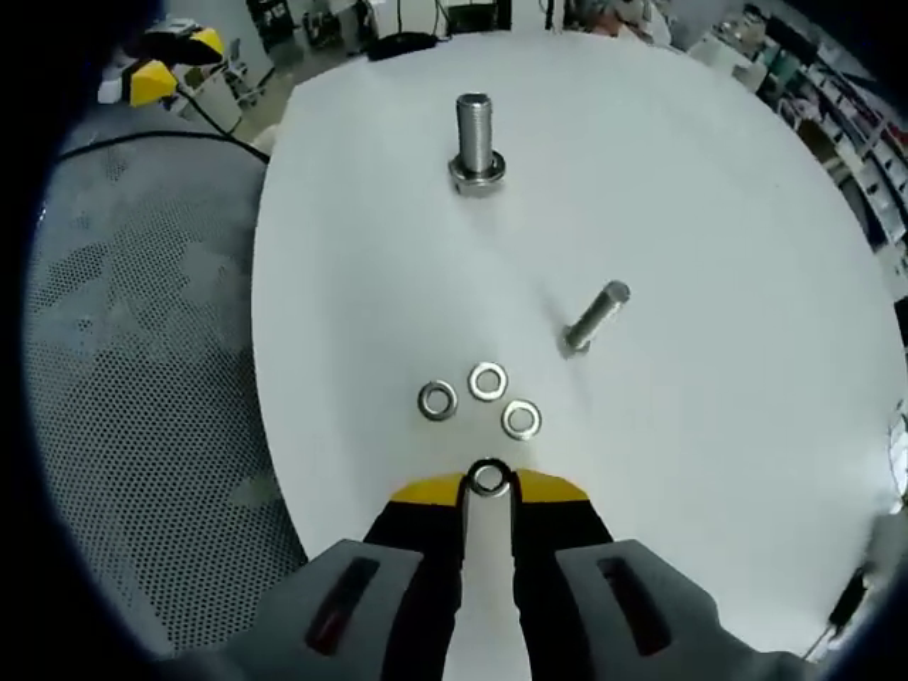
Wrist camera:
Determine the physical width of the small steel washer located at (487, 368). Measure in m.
0.019 m wide.

